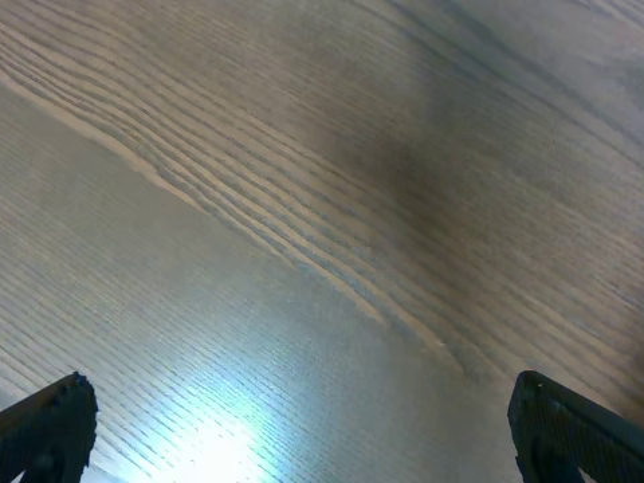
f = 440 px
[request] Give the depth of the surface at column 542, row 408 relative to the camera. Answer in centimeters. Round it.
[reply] 8 centimeters
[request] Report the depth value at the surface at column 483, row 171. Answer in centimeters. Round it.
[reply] 32 centimeters
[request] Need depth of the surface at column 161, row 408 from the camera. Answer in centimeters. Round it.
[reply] 30 centimeters
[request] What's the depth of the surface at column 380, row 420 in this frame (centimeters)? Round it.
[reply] 30 centimeters
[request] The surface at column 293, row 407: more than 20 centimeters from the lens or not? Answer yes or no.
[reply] yes
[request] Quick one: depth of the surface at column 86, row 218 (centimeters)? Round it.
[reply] 31 centimeters
